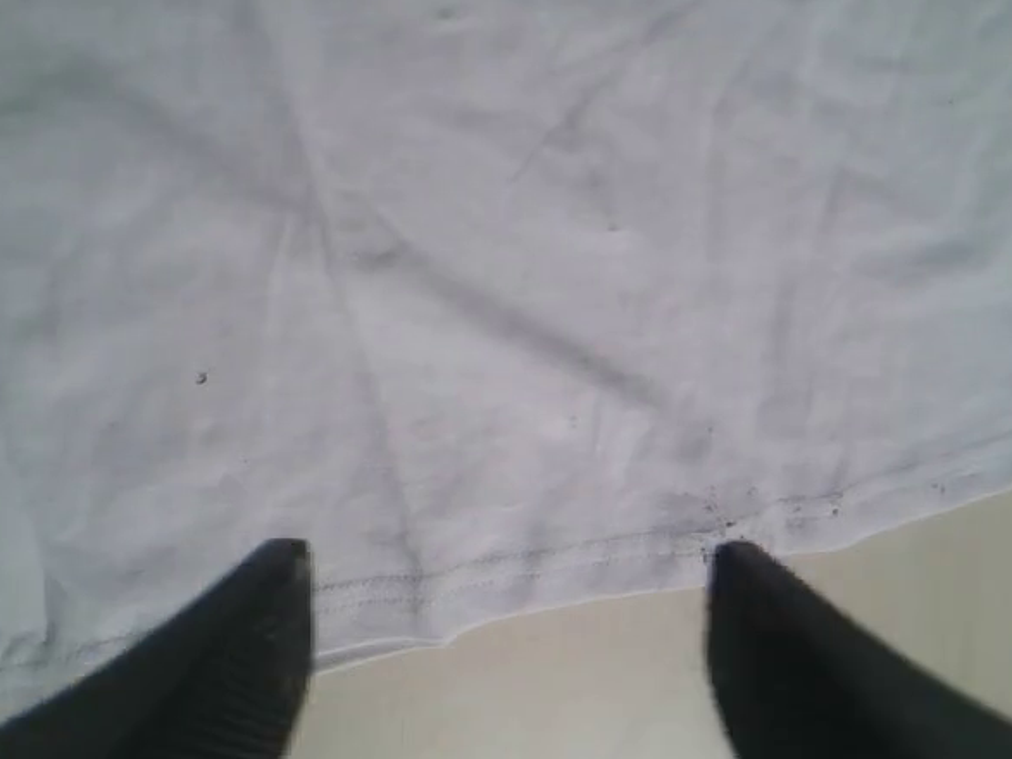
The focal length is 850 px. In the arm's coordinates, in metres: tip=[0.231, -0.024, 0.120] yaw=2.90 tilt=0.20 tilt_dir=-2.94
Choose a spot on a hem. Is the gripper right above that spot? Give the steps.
Hem: pixel (480, 587)
Spot straight below the gripper: (417, 355)
Offset right in the image ≈ 0.019 m
Offset up in the image ≈ -0.076 m
Image right, in the arm's axes = (cos(yaw), sin(yaw)) = (cos(2.90), sin(2.90)) = (-0.971, 0.239)
Image up, in the arm's axes = (-sin(yaw), cos(yaw)) = (-0.239, -0.971)
Move = offset right × image right + offset up × image up = 0.019 × (-0.971, 0.239) + (-0.076) × (-0.239, -0.971) = (0.000, 0.078) m
Target = tip + move = (0.231, -0.024) + (0.000, 0.078) = (0.231, 0.054) m
Distance to move = √(0.000² + 0.078²) = 0.078 m
Lined up (within 0.02 m)? 0.078 ≥ 0.02, so no
